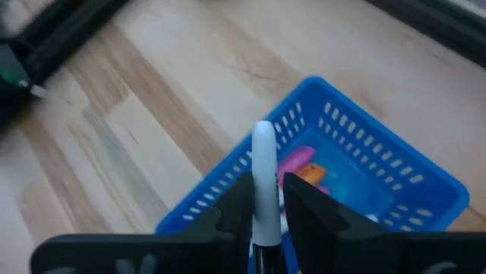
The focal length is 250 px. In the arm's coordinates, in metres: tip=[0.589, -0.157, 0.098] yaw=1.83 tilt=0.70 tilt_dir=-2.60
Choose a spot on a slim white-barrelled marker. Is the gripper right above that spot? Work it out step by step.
Slim white-barrelled marker: at (264, 164)
Going straight down, the gripper lands at: (267, 180)
Gap right in the image ≈ 0.000 m
Gap up in the image ≈ 0.005 m
Image right, in the arm's axes = (cos(yaw), sin(yaw)) = (cos(1.83), sin(1.83)) = (-0.256, 0.967)
Image up, in the arm's axes = (-sin(yaw), cos(yaw)) = (-0.967, -0.256)
Move = gap right × image right + gap up × image up = 0.000 × (-0.256, 0.967) + 0.005 × (-0.967, -0.256) = (-0.005, -0.001) m
Goal = tip + move = (0.589, -0.157) + (-0.005, -0.001) = (0.584, -0.158) m
Distance to move = √((-0.005)² + (-0.001)²) = 0.005 m
Lined up (within 0.02 m)? 0.005 < 0.02, so yes
